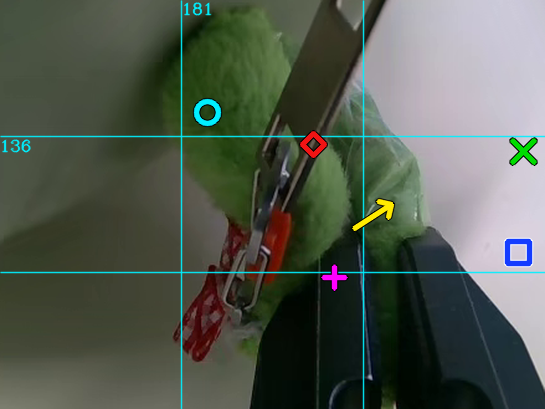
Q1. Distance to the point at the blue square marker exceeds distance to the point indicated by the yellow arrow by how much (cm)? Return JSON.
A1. {"result_cm": 6.2}

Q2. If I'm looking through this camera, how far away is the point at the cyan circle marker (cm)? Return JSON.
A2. {"result_cm": 7.2}

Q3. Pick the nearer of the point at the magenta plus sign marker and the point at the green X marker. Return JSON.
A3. {"result": "point at the magenta plus sign marker"}

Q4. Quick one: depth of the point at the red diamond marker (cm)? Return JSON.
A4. {"result_cm": 6.0}

